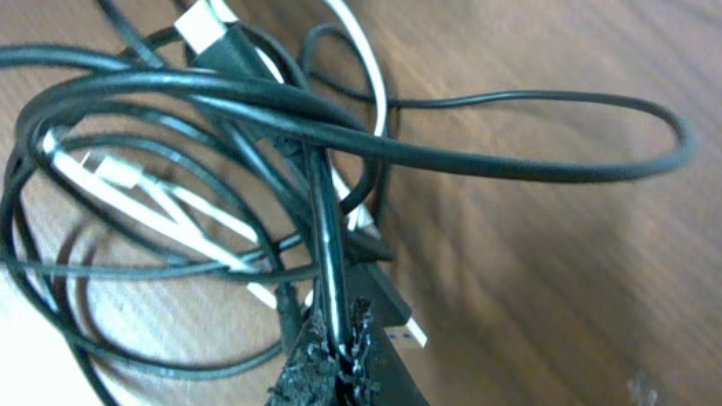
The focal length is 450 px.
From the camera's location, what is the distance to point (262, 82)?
0.260 ft

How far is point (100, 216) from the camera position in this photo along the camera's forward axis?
0.640 ft

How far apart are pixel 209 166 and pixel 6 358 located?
11.6 cm

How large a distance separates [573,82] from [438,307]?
0.159 metres

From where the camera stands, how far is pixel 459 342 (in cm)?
21.0

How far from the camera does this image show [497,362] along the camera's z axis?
0.211 metres

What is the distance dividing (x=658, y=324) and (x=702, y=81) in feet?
0.526

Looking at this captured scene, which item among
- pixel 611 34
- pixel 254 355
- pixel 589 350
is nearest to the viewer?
pixel 254 355

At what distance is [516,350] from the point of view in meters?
0.214

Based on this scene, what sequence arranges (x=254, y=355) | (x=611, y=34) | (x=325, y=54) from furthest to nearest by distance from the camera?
1. (x=611, y=34)
2. (x=325, y=54)
3. (x=254, y=355)

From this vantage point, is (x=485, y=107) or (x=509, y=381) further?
(x=485, y=107)

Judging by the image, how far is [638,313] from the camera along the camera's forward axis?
0.760 ft

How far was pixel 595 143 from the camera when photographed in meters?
0.258

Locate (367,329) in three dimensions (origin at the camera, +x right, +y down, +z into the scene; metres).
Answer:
(0.001, 0.021, 0.076)

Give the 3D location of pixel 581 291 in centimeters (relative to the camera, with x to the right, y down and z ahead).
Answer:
(10.9, 4.4, 22.9)

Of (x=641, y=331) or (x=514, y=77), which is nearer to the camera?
(x=641, y=331)

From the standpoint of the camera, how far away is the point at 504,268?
225 mm

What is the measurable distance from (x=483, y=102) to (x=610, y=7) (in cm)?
12.2

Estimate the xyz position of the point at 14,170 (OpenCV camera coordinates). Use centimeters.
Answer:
(-15.7, -1.5, 19.0)

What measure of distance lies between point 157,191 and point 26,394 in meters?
0.097

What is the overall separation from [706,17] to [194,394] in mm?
381

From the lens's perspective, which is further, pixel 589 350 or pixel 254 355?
pixel 589 350

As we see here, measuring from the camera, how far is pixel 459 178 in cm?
23.5
